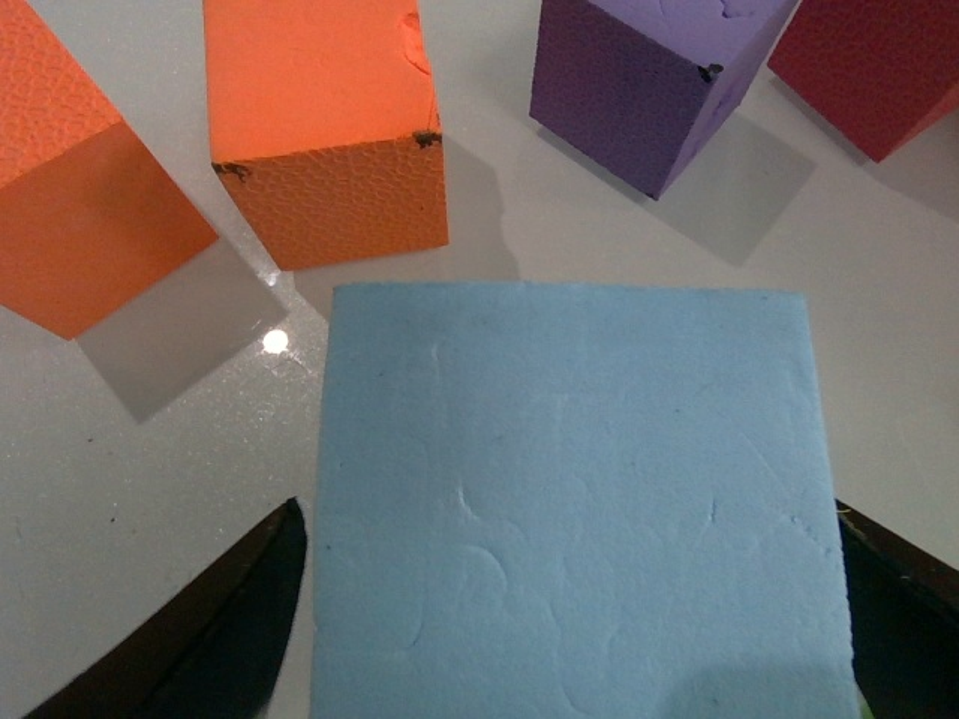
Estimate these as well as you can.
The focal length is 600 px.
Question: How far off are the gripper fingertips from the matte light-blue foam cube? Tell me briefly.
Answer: Estimated at 1.4 inches.

